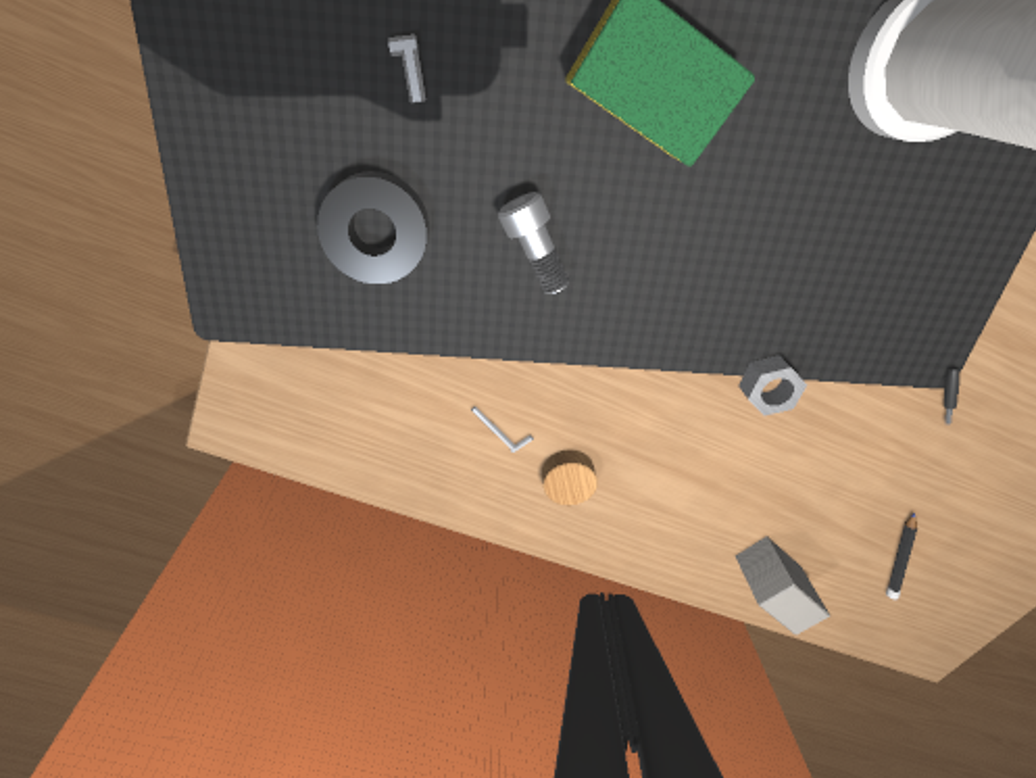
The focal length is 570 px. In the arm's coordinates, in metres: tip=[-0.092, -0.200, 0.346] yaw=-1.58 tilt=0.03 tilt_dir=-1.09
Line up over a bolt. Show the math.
Bolt: at (534, 238)
Spot straight below the gripper: (535, 256)
Error right in the image ~ -0.001 m
Error up in the image ~ 0.012 m
Image right, in the arm's axes = (cos(yaw), sin(yaw)) = (cos(-1.58), sin(-1.58)) = (-0.009, -1.000)
Image up, in the arm's axes = (-sin(yaw), cos(yaw)) = (1.000, -0.009)
Move = error right * image right + error up * image up = -0.001 * (-0.009, -1.000) + 0.012 * (1.000, -0.009) = (0.012, 0.001) m
Goal = tip + move = (-0.092, -0.200) + (0.012, 0.001) = (-0.080, -0.199) m
Distance to move = sqrt(0.012**2 + 0.001**2) = 0.012 m
Lined up already (within 0.02 m)? 0.012 < 0.02, so yes
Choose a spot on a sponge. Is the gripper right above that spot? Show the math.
Sponge: at (659, 74)
Spot straight below the gripper: (535, 256)
Error right in the image ~ 0.065 m
Error up in the image ~ 0.109 m
Image right, in the arm's axes = (cos(yaw), sin(yaw)) = (cos(-1.58), sin(-1.58)) = (-0.009, -1.000)
Image up, in the arm's axes = (-sin(yaw), cos(yaw)) = (1.000, -0.009)
Move = error right * image right + error up * image up = 0.065 * (-0.009, -1.000) + 0.109 * (1.000, -0.009) = (0.108, -0.066) m
Goal = tip + move = (-0.092, -0.200) + (0.108, -0.066) = (0.016, -0.266) m
Distance to move = sqrt(0.108**2 + (-0.066)**2) = 0.127 m
Lined up (within 0.02 m)? 0.127 >= 0.02, so no
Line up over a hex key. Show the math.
Hex key: at (411, 63)
Spot straight below the gripper: (535, 256)
Error right in the image ~ -0.077 m
Error up in the image ~ 0.113 m
Image right, in the arm's axes = (cos(yaw), sin(yaw)) = (cos(-1.58), sin(-1.58)) = (-0.009, -1.000)
Image up, in the arm's axes = (-sin(yaw), cos(yaw)) = (1.000, -0.009)
Move = error right * image right + error up * image up = -0.077 * (-0.009, -1.000) + 0.113 * (1.000, -0.009) = (0.114, 0.076) m
Goal = tip + move = (-0.092, -0.200) + (0.114, 0.076) = (0.022, -0.124) m
Distance to move = sqrt(0.114**2 + 0.076**2) = 0.137 m
Lined up already (within 0.02 m)? 0.137 >= 0.02, so no
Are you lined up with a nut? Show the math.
Nut: at (778, 393)
Spot straight below the gripper: (535, 256)
Error right in the image ~ 0.197 m
Error up in the image ~ -0.117 m
Image right, in the arm's axes = (cos(yaw), sin(yaw)) = (cos(-1.58), sin(-1.58)) = (-0.009, -1.000)
Image up, in the arm's axes = (-sin(yaw), cos(yaw)) = (1.000, -0.009)
Move = error right * image right + error up * image up = 0.197 * (-0.009, -1.000) + (-0.117) * (1.000, -0.009) = (-0.119, -0.196) m
Goal = tip + move = (-0.092, -0.200) + (-0.119, -0.196) = (-0.211, -0.396) m
Distance to move = sqrt((-0.119)**2 + (-0.196)**2) = 0.229 m
Lined up (within 0.02 m)? 0.229 >= 0.02, so no
